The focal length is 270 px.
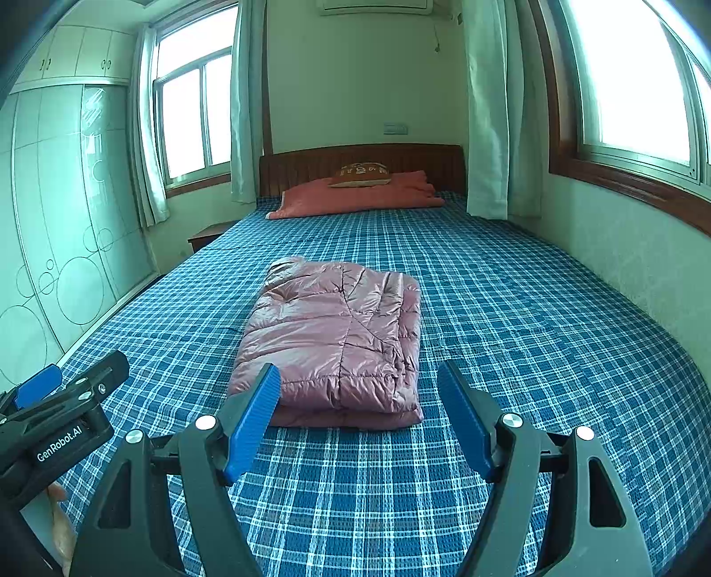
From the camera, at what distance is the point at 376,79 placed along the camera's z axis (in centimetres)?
158.1

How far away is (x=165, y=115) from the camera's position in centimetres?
165.6

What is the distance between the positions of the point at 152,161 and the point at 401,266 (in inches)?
96.15

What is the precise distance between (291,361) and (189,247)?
2420mm

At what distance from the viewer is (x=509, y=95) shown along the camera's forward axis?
0.770 metres

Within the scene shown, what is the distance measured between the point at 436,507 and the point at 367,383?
149mm

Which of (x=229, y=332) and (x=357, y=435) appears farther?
(x=229, y=332)

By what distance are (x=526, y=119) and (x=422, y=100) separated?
3.827 ft

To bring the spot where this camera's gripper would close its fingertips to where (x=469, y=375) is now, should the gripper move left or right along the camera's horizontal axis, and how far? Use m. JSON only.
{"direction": "right", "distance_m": 0.154}

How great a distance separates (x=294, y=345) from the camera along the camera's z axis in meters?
0.320

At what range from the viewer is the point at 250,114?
1.583 m

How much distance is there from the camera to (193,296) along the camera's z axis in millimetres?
631

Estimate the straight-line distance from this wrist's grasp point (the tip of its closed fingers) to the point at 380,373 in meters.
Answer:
0.162

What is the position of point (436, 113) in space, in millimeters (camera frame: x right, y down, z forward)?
(580, -1400, 1684)

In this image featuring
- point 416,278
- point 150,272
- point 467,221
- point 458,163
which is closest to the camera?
point 416,278

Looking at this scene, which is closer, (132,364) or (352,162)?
(132,364)

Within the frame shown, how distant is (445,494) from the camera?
0.207m

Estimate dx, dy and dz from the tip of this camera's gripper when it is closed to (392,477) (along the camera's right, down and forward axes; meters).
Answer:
(0.032, 0.145, 0.104)

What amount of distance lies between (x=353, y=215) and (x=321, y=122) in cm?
103.7

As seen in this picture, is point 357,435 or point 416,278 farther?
point 416,278

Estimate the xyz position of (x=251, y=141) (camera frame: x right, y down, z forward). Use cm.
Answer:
(-80.5, -115.5, 167.4)

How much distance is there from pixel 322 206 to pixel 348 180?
251mm

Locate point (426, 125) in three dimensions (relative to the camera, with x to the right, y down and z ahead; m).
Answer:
(0.501, -1.307, 1.736)

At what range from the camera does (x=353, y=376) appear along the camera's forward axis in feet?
0.910

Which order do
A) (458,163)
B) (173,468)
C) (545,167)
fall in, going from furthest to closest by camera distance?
(458,163) → (545,167) → (173,468)

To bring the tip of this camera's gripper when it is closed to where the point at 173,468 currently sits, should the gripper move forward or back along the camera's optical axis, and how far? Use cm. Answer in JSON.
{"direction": "back", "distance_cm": 6.6}

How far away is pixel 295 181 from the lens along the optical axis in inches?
74.02
